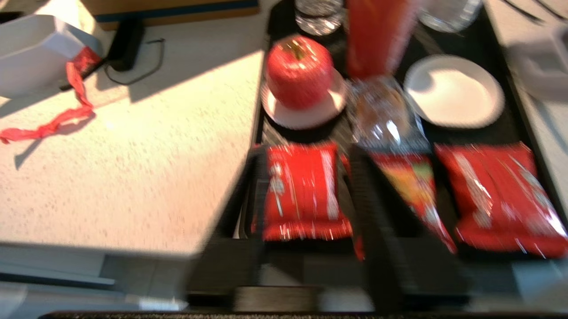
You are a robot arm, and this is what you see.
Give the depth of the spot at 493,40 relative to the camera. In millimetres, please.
Estimated at 379 millimetres.

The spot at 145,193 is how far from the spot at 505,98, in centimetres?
Estimated: 44.5 centimetres.

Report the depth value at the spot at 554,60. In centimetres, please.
The camera is 32.5 centimetres from the spot at 554,60.

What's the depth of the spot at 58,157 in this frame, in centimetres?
Roughly 39.2 centimetres.

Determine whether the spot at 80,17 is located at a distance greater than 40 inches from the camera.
no

